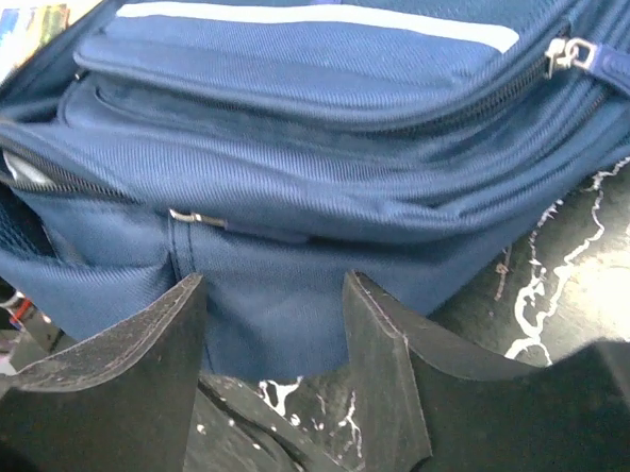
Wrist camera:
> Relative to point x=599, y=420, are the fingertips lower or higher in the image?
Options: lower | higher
higher
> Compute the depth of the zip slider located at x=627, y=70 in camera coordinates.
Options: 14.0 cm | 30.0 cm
14.0 cm
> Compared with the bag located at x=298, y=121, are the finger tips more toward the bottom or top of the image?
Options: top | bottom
bottom
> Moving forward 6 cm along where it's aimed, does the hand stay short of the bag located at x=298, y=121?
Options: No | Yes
No
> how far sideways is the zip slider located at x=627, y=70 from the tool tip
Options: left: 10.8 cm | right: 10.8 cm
right: 10.8 cm
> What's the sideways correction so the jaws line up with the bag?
Right: 0.8 cm.
